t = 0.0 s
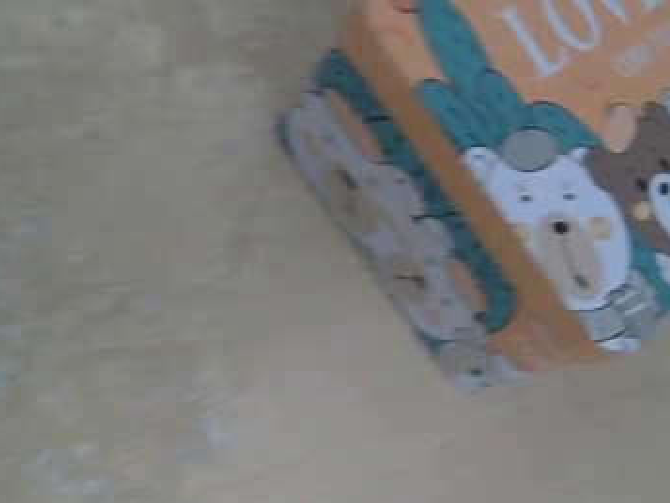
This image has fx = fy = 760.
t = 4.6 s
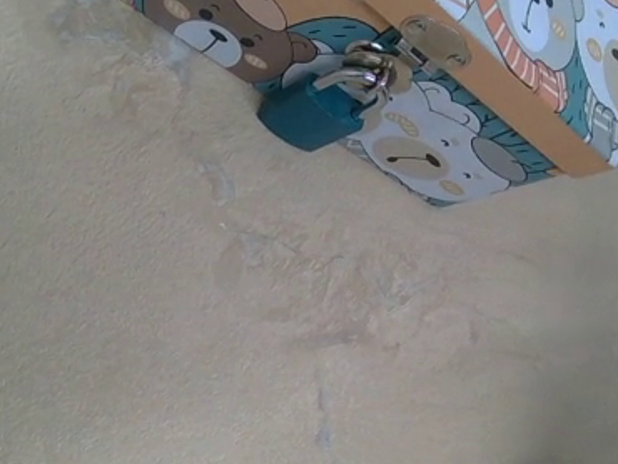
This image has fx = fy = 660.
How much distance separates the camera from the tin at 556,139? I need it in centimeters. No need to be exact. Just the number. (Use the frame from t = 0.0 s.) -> 23
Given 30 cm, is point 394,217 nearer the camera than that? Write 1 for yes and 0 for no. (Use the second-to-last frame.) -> 1
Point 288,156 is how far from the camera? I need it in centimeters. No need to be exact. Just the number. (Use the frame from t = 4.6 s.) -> 22
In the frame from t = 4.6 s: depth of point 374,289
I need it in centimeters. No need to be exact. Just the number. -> 24
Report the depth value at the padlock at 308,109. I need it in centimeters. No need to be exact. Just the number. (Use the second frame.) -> 21
